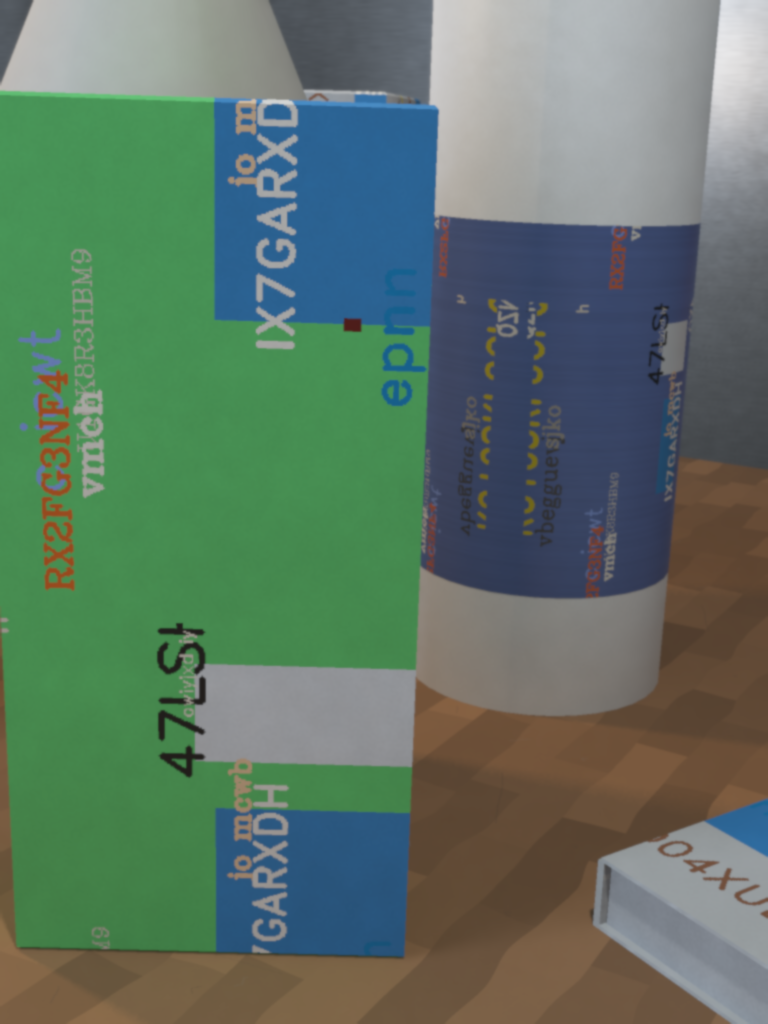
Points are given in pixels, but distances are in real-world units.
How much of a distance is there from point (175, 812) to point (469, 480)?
0.547 ft

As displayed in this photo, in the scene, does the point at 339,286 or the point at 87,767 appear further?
the point at 87,767

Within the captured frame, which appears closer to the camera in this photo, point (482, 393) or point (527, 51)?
point (527, 51)

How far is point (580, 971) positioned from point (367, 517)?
11.5cm

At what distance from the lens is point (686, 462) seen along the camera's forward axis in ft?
2.58

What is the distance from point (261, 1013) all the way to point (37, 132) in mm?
183

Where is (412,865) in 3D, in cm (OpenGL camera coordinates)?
(0.7, -9.0, -34.1)

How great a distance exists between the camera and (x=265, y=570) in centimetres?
27.7

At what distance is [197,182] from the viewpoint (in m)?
0.26

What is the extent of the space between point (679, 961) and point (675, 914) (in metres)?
0.01

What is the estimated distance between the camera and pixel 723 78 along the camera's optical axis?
2529mm

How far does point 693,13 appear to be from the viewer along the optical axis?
0.39 metres

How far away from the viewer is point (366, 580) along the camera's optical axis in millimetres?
278

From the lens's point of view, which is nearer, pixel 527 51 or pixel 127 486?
pixel 127 486

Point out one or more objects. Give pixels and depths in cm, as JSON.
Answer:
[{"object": "box", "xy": [212, 516], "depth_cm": 27.4}]

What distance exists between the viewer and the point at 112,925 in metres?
0.30

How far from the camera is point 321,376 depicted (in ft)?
0.87

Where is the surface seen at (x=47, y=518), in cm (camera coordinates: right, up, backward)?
(-6.9, -0.1, -27.4)
